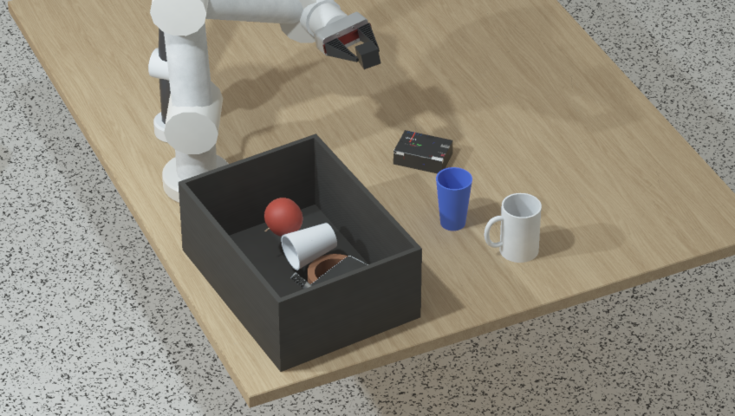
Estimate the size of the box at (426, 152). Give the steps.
Actual span: about 11.1 cm
Edges: (396, 146), (449, 158)
Apparent span = sqrt((449 - 396)^2 + (158 - 146)^2) = 54 px
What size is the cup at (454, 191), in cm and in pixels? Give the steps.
Actual span: about 12.3 cm
Edges: (454, 167), (454, 230)
Apparent span = 230 - 167 = 63 px
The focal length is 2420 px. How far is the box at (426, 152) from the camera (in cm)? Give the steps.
Depth = focal length * actual span / apparent span = 2420 * 11.1 / 54 = 497.4 cm
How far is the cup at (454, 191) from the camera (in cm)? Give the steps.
Depth = focal length * actual span / apparent span = 2420 * 12.3 / 63 = 472.5 cm
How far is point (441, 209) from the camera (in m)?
4.724
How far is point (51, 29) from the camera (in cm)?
527.9
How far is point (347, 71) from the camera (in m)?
5.161
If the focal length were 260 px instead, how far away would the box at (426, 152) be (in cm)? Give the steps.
Depth = focal length * actual span / apparent span = 260 * 11.1 / 54 = 53.4 cm
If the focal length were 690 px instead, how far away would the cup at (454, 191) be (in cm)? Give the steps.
Depth = focal length * actual span / apparent span = 690 * 12.3 / 63 = 134.7 cm
